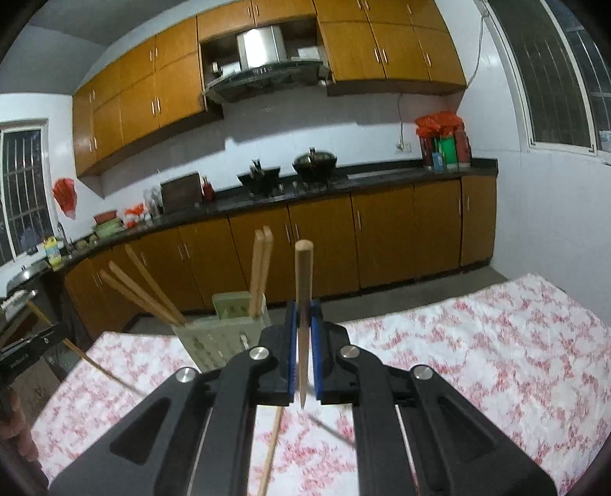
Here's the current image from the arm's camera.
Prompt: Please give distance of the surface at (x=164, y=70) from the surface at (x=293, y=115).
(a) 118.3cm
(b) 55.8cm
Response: (a) 118.3cm

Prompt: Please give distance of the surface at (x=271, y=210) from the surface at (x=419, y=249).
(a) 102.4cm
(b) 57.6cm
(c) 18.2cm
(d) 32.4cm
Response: (a) 102.4cm

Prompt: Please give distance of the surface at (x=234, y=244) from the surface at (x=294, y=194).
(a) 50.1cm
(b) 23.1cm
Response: (a) 50.1cm

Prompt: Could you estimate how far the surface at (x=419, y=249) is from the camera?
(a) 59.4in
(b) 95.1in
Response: (a) 59.4in

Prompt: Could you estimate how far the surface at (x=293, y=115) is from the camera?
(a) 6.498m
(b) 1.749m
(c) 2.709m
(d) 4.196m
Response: (b) 1.749m

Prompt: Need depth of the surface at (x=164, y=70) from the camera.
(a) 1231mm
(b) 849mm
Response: (a) 1231mm

